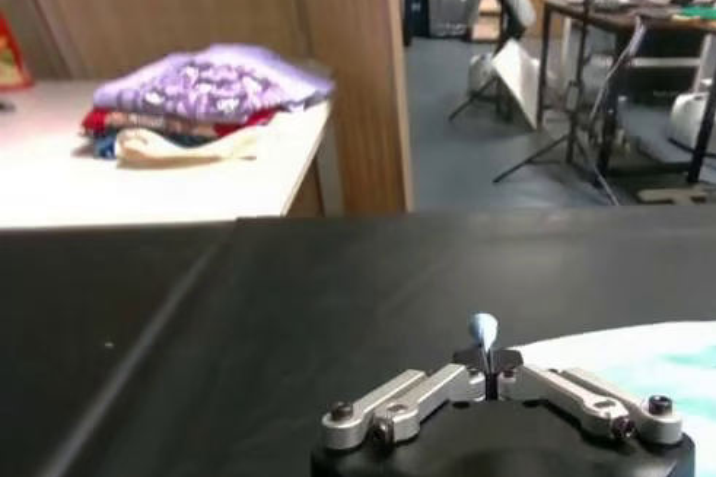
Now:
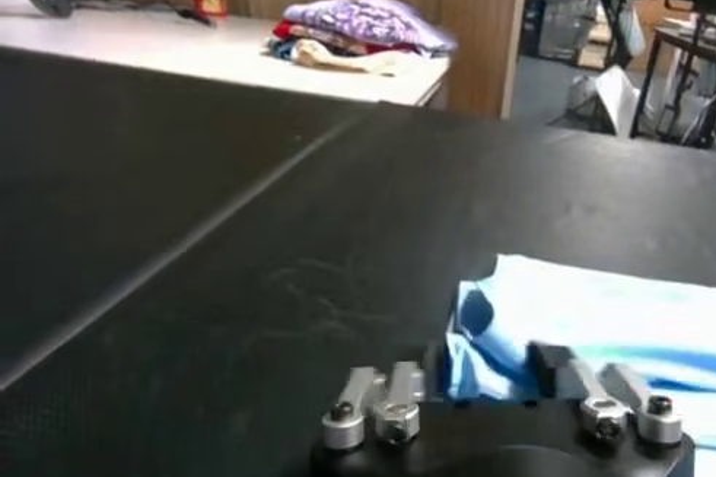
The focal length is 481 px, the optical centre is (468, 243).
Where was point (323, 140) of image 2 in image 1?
[152, 335]
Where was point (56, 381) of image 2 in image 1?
out of view
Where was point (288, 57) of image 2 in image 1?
[111, 155]
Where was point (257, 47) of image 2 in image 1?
[72, 137]
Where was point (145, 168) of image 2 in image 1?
out of view
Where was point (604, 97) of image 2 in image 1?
[505, 76]
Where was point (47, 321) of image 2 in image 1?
out of view
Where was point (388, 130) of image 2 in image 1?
[250, 281]
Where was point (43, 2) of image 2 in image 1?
out of view
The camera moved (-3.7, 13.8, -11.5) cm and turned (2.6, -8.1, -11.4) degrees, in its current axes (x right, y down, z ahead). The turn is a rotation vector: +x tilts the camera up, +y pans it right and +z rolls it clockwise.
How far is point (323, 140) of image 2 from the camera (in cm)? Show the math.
Same point in image 1: (152, 335)
Lens distortion: small
With the camera's turn undone = (152, 335) rotated by (-2.6, 8.1, 11.4) degrees = (227, 296)
Disparity in y = 296 - 140 = 156 px
Pixels from centre = 296 - 243 = 53 px
Depth = (focal length · move down - pixels from centre · move ahead) / disparity = (481 · 13.8 - 53 · (-11.5)) / 156 = (6637.8 - (-609.5)) / 156 = 7247.3 / 156 = 46.5 cm
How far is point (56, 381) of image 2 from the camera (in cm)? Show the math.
Same point in image 1: out of view, so can't triangulate
Depth by eye ≈ 19.3 cm
